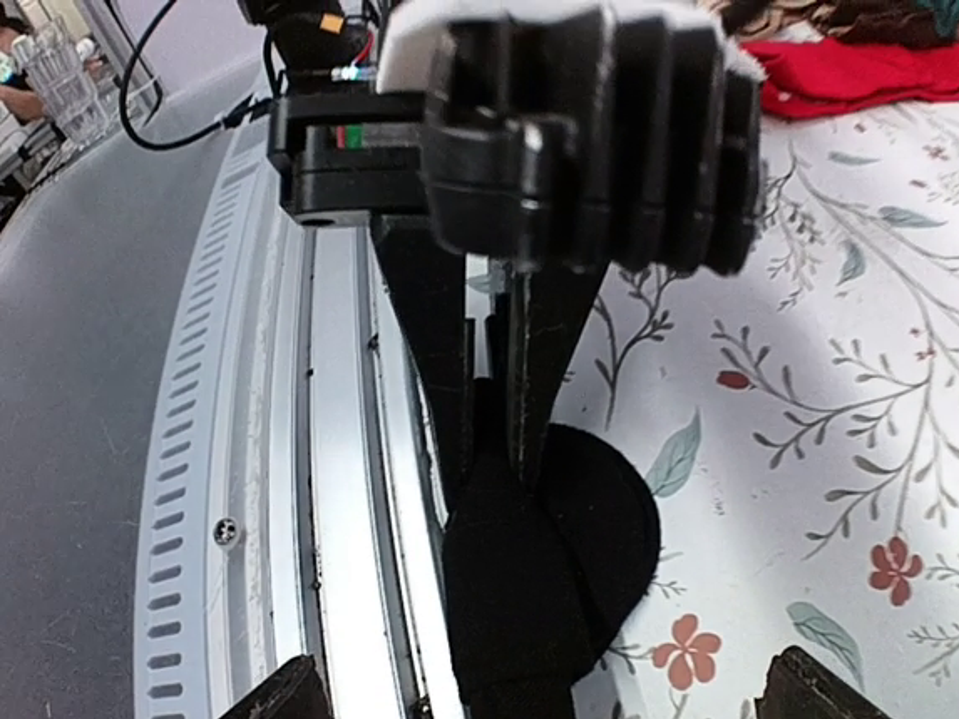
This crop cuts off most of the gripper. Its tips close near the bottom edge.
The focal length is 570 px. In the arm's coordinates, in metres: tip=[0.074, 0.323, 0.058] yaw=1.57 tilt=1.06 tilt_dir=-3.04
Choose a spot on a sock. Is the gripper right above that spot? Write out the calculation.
Sock: at (815, 79)
Going straight down, the gripper lands at: (565, 697)
Error right in the picture: about 0.144 m
Error up in the picture: about 0.257 m
Picture right, in the arm's axes = (cos(yaw), sin(yaw)) = (cos(1.57), sin(1.57)) = (0.001, 1.000)
Picture up, in the arm's axes = (-sin(yaw), cos(yaw)) = (-1.000, 0.001)
Move = error right * picture right + error up * picture up = 0.144 * (0.001, 1.000) + 0.257 * (-1.000, 0.001) = (-0.257, 0.144) m
Target = tip + move = (0.074, 0.323) + (-0.257, 0.144) = (-0.183, 0.467) m
Distance to move = sqrt((-0.257)^2 + 0.144^2) = 0.295 m
Lined up (within 0.02 m)? 0.295 >= 0.02, so no
